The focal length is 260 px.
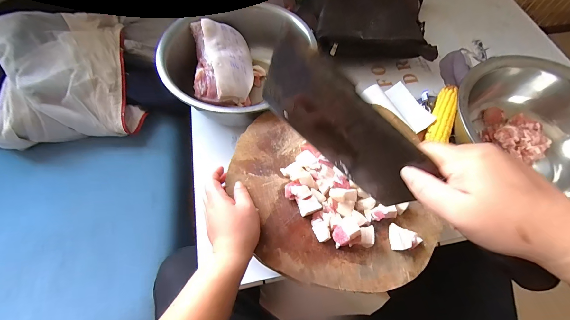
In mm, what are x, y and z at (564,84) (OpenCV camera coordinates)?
(520, -141, 479)

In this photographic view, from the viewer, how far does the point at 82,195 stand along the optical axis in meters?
0.613

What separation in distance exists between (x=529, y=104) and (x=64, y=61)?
1021 mm

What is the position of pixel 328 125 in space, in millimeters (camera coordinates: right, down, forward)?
(43, -35, 257)

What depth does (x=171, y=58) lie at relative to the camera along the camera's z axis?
457mm

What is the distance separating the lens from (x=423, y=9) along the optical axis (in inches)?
26.82

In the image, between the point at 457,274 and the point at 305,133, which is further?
the point at 457,274

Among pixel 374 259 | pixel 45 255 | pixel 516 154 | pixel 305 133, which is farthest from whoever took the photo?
pixel 45 255

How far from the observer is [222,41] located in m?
0.510

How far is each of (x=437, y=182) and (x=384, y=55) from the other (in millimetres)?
444

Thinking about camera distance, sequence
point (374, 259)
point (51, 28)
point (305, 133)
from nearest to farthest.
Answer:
point (305, 133), point (374, 259), point (51, 28)

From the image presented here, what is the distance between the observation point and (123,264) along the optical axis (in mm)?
575

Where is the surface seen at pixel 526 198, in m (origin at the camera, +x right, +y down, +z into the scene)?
(0.155, 0.024, 0.165)

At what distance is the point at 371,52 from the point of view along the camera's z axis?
0.550 meters

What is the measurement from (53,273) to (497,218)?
2.480 ft

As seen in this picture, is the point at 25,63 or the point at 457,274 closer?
the point at 457,274

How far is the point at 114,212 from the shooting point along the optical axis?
615 mm

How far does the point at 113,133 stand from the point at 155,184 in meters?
0.159

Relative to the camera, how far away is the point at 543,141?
49.3cm

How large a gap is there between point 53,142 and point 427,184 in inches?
32.21

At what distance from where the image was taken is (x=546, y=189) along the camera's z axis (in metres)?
0.169

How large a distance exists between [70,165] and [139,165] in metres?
0.162
